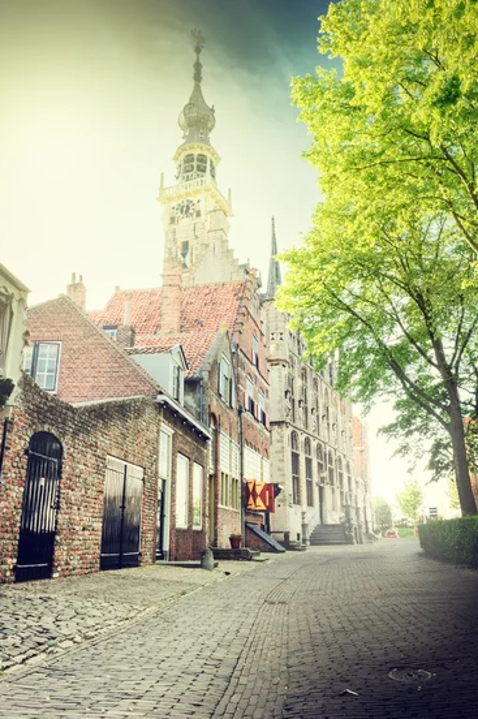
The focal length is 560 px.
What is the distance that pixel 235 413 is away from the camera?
26565 mm

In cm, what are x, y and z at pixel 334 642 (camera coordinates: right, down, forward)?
(108, 322, 644)

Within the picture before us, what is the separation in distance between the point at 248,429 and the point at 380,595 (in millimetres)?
19049

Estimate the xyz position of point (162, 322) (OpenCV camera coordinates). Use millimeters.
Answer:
(-3373, -1636, 24752)

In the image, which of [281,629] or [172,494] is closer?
[281,629]

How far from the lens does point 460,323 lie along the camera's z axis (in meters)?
17.6

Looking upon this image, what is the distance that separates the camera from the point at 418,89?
397 inches

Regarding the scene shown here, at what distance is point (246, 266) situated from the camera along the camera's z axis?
3890 cm

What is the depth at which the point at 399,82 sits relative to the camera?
983cm

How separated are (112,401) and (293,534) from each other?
1106 inches

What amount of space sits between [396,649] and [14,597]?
5.14m

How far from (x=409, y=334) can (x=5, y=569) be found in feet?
47.0

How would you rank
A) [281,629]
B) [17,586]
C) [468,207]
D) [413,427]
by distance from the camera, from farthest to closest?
1. [413,427]
2. [468,207]
3. [17,586]
4. [281,629]

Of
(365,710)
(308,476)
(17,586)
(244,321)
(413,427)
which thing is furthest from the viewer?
(308,476)

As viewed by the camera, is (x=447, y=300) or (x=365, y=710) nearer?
(x=365, y=710)

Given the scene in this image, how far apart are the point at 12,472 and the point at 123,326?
39.2 feet

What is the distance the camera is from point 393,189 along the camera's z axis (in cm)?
1180

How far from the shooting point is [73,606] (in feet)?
25.9

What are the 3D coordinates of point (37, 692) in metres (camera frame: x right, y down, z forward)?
(-1.58, 2.60, 4.47)

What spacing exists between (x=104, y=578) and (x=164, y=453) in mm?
5997

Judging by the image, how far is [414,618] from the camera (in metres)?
7.81

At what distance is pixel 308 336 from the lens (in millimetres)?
18995

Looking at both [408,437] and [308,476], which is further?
[308,476]
